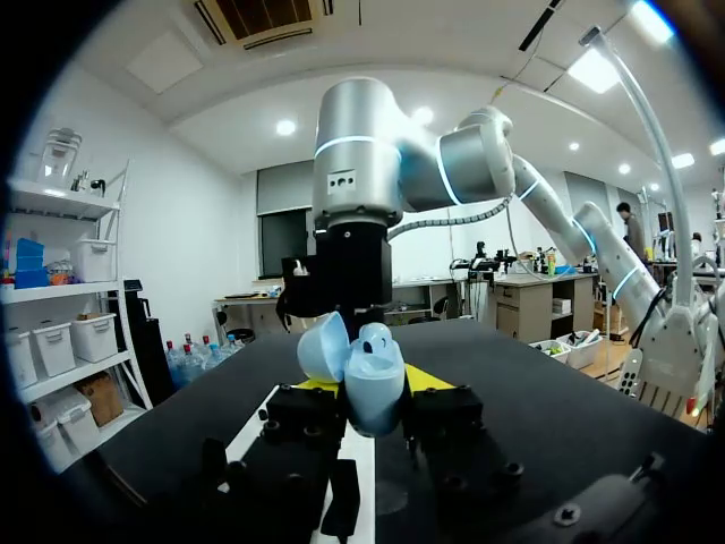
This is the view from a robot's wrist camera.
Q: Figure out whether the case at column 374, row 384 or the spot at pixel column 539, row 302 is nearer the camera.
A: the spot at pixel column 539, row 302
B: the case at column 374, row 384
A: B: the case at column 374, row 384
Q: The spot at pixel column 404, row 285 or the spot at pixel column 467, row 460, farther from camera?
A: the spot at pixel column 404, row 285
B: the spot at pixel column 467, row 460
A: A: the spot at pixel column 404, row 285
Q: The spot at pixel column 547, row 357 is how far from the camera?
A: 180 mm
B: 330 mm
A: B: 330 mm
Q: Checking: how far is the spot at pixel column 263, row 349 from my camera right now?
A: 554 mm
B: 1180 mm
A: A: 554 mm
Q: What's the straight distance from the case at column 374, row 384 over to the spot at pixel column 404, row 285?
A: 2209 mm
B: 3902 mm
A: A: 2209 mm
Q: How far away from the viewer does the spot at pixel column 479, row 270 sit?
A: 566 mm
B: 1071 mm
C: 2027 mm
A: C: 2027 mm
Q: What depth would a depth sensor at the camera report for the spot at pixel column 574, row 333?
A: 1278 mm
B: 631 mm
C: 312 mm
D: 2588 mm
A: A: 1278 mm
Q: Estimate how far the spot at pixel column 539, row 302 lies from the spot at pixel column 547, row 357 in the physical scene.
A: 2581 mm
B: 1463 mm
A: B: 1463 mm
